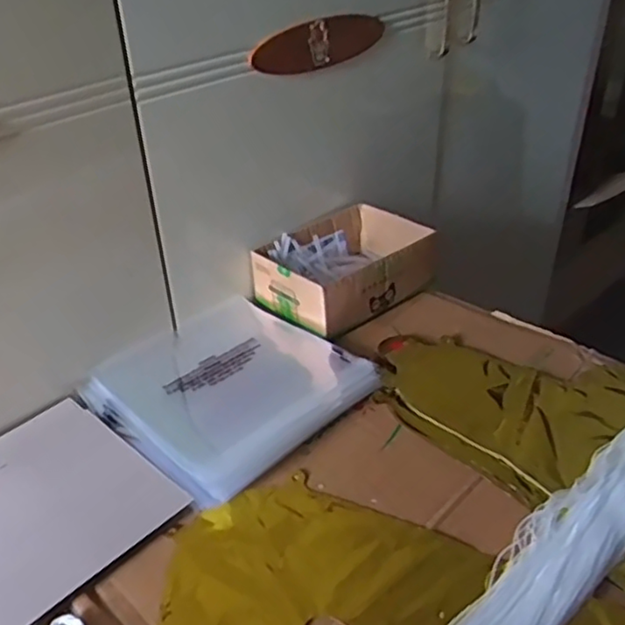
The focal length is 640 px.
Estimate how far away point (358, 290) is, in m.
0.736
